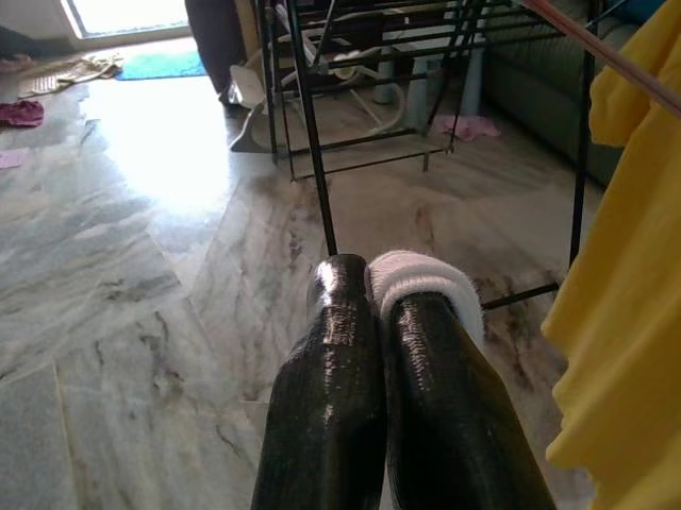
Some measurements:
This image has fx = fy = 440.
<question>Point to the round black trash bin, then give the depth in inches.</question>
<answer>No round black trash bin in view</answer>
<question>Point to the white cloth, then give the depth in inches.</question>
<answer>(x=426, y=283), 3.0 in</answer>
